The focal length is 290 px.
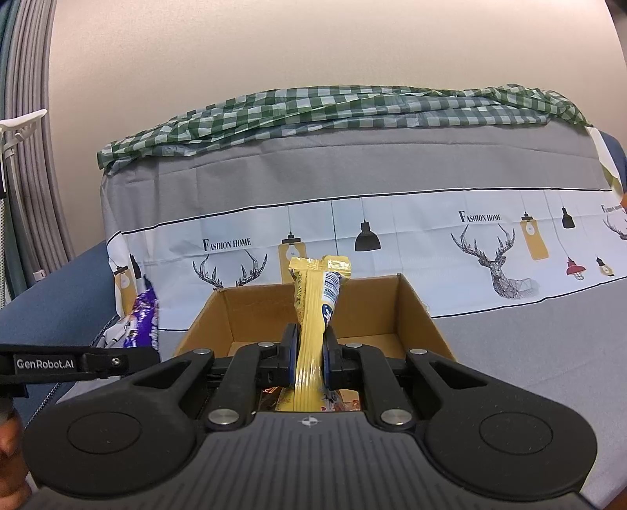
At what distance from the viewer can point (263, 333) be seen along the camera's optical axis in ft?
1.49

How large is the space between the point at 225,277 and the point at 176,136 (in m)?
0.37

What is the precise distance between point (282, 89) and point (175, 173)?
1.300 feet

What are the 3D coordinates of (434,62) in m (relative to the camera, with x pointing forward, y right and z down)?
(0.695, 0.388, -0.628)

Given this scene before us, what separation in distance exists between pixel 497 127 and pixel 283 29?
2.246 feet

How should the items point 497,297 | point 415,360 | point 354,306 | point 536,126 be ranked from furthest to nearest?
point 536,126 > point 497,297 > point 354,306 > point 415,360

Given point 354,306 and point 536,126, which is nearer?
point 354,306

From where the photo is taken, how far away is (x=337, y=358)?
0.10m

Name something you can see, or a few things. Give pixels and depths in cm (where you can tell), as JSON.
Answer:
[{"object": "purple packet", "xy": [143, 322]}, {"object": "green checked cloth", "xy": [353, 106], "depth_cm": 62.3}, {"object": "box", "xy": [415, 314], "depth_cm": 34.7}, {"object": "yellow packet", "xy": [314, 322], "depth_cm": 13.0}]

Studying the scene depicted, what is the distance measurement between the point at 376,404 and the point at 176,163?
0.73 m

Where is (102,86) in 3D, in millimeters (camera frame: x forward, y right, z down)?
(688, -723, -616)

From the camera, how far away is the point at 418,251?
62.4 centimetres

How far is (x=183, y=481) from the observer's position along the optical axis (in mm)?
35

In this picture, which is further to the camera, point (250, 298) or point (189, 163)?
point (189, 163)

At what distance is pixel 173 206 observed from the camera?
2.154 feet

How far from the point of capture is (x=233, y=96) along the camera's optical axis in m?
0.75

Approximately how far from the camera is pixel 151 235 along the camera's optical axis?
2.172 ft

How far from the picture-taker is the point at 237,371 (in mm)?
78
